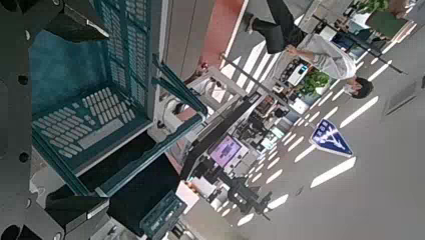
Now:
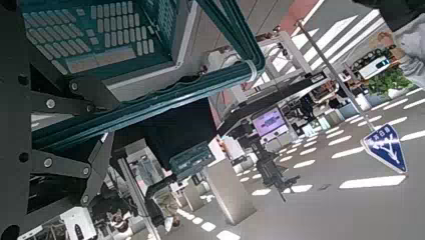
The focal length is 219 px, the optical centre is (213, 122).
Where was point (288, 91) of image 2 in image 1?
[233, 117]
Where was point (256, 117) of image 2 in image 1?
[212, 150]
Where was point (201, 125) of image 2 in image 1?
[164, 174]
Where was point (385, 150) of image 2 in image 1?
[330, 141]
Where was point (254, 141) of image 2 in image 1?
[218, 174]
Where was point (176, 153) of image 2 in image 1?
[145, 214]
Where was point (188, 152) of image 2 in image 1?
[157, 208]
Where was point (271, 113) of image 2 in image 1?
[224, 142]
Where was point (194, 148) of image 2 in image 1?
[162, 202]
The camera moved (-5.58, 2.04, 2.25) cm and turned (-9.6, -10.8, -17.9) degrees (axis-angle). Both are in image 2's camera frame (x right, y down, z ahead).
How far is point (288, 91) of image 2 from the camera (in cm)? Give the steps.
In image 1: (233, 117)
Lens distortion: small
Without the rotation = (233, 117) rotated by (9.6, 10.8, 17.9) degrees = (282, 93)
Shift in x = 282 − 288 = -6 px, too small to triangulate
Estimated depth ≈ 212.5 cm
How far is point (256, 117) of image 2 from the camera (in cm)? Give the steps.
In image 1: (212, 150)
Lens distortion: small
Without the rotation = (212, 150) rotated by (9.6, 10.8, 17.9) degrees = (250, 119)
Shift in x = 250 − 256 = -6 px, too small to triangulate
Estimated depth ≈ 211.9 cm
